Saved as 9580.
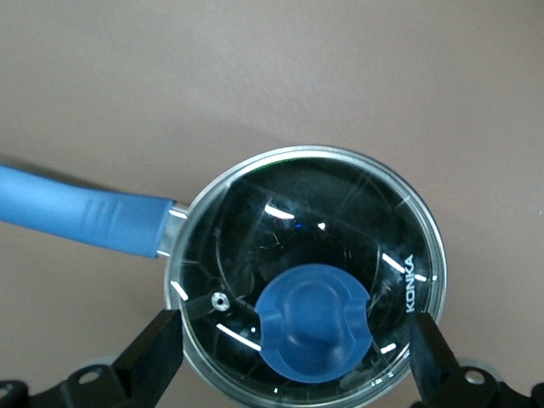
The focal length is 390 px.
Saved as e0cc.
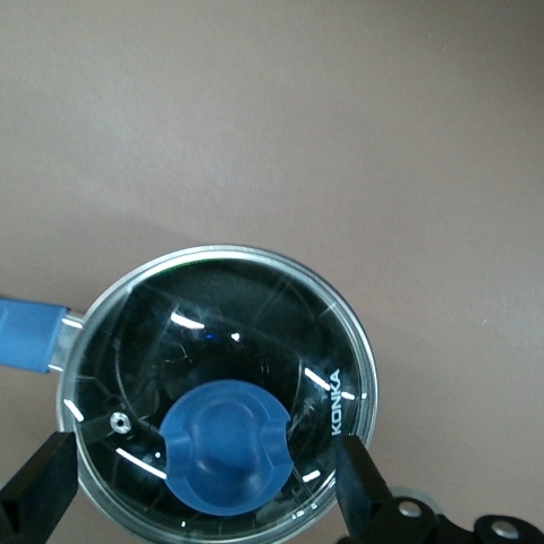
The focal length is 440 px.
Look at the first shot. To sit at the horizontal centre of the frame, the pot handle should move right.
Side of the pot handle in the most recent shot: left.
